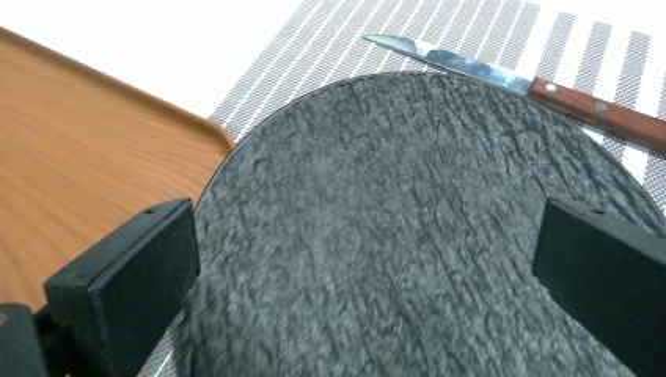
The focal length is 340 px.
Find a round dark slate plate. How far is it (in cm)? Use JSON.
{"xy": [371, 204], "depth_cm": 16.3}
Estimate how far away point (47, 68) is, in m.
0.221
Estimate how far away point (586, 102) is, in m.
0.185
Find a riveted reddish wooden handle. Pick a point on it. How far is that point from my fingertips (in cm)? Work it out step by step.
Where the fingertips would meet: at (359, 214), depth ~ 11.2 cm
Riveted reddish wooden handle: at (630, 124), depth ~ 17.8 cm
Forward = object depth - fingertip depth = 17.8 - 11.2 = 6.6 cm
Right of the fingertips ~ 14.8 cm
Down from the fingertips ~ -4.2 cm
Total distance = sqrt(forward**2 + right**2 + down**2) = sqrt(6.6**2 + 14.8**2 + (-4.2)**2) = 16.7 cm
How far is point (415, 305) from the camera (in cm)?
14.5
